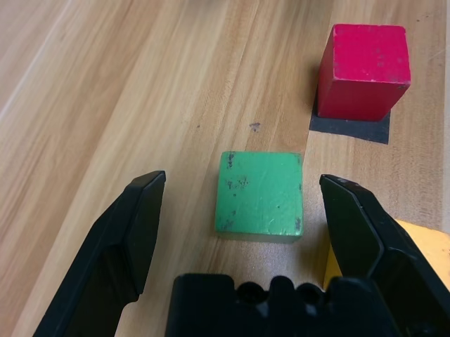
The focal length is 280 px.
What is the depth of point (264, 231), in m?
0.12
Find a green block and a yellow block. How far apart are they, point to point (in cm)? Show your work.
Green block: pixel (261, 193), depth ~ 13.0 cm
Yellow block: pixel (429, 246), depth ~ 11.5 cm
Offset across the image ~ 7.2 cm
Depth offset = 13.0 - 11.5 = 1.5 cm
Distance = sqrt(offset across the image**2 + depth offset**2) = sqrt(7.2**2 + 1.5**2) = 7.4 cm
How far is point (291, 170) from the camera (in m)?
0.13
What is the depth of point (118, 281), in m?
0.08
